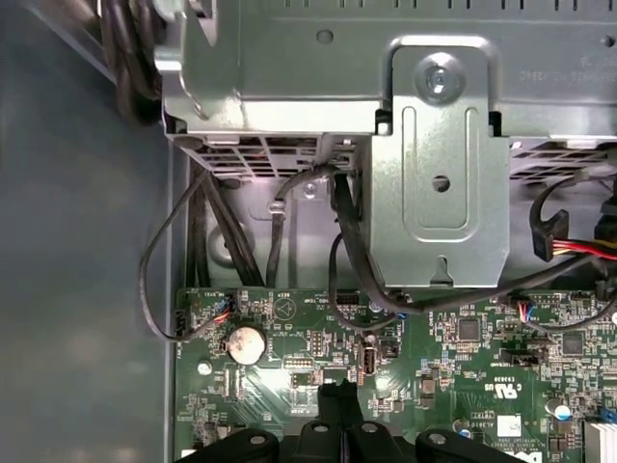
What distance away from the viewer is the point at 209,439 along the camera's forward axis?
0.682ft

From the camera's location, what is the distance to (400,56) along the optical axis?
0.13m

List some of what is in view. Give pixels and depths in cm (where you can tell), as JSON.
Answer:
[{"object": "metal bracket", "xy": [438, 164], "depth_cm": 13.1}, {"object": "black cables", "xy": [346, 232]}]

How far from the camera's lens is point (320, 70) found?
13.3 centimetres

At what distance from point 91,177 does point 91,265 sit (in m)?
0.03

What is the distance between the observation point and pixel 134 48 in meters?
0.12

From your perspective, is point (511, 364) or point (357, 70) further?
point (511, 364)

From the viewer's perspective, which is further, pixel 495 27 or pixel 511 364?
pixel 511 364

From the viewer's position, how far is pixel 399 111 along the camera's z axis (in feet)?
0.43

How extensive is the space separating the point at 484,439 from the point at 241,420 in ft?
0.44

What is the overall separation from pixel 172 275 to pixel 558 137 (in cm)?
18.8

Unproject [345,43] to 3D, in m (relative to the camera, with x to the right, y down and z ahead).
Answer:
(0.014, -0.068, 0.133)

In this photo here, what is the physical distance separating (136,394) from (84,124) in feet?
0.38

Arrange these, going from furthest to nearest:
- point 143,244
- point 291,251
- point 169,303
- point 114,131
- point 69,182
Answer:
point 291,251 > point 169,303 > point 143,244 > point 114,131 > point 69,182

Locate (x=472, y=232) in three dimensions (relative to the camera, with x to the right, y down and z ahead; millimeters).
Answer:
(57, -1, 130)

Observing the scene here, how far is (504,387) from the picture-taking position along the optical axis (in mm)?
209

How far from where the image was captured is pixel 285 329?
21.0 cm

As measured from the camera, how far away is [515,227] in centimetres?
22.6
